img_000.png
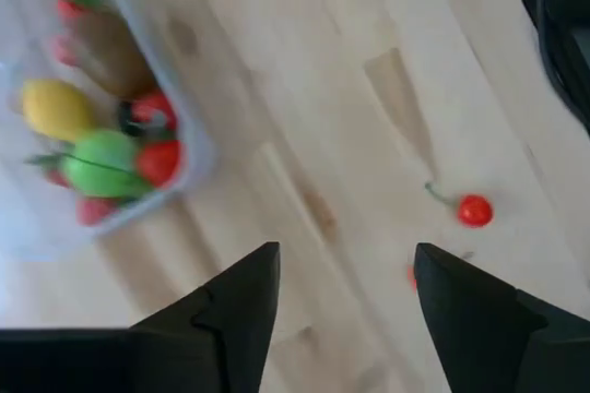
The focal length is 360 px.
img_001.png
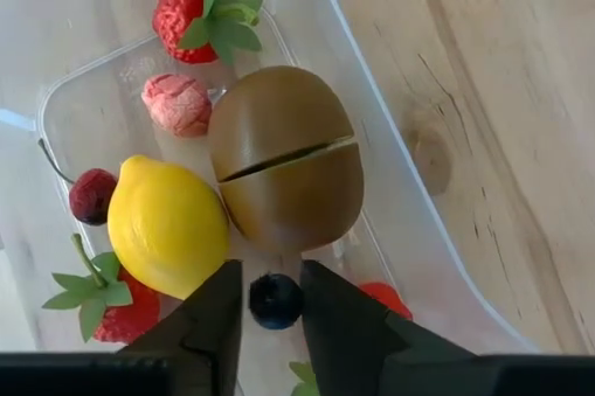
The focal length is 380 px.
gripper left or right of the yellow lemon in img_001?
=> right
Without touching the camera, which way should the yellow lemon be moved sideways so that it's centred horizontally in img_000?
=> right
